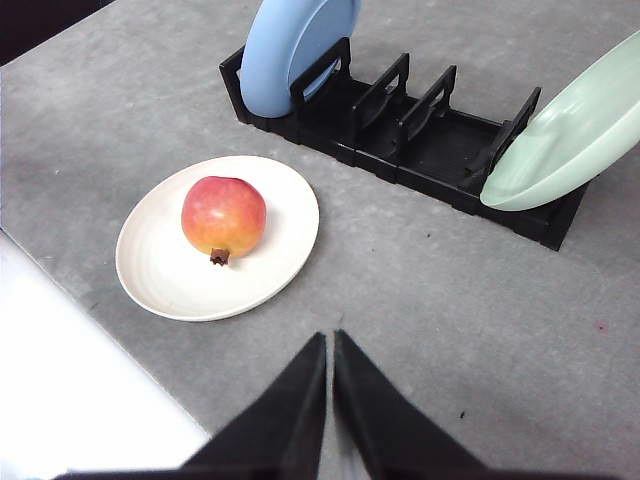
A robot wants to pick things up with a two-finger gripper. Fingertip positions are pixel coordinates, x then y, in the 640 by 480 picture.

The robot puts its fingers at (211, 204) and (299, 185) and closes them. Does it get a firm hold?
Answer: No

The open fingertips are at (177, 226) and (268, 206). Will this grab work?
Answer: Yes

